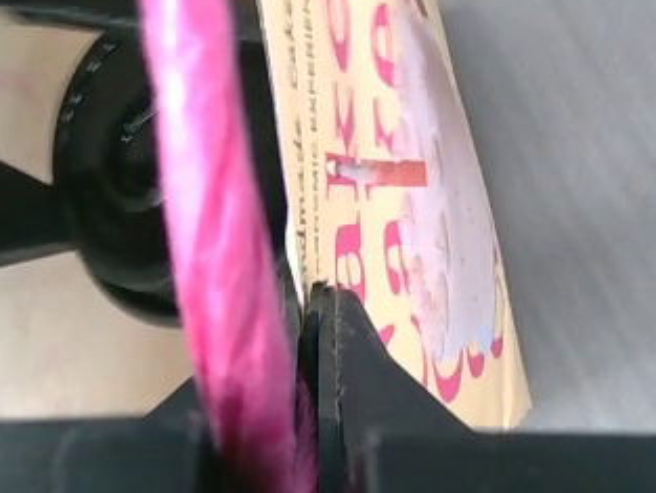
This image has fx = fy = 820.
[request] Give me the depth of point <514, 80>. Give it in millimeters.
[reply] About 404 mm.
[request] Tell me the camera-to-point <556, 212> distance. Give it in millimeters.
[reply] Point <556, 212> sits about 398 mm away.
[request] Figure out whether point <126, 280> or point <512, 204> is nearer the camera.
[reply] Point <126, 280> sits closer.
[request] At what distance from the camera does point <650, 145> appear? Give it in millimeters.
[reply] Around 389 mm.
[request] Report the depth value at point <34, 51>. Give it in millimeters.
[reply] Maybe 214 mm.
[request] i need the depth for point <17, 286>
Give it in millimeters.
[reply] Approximately 254 mm.
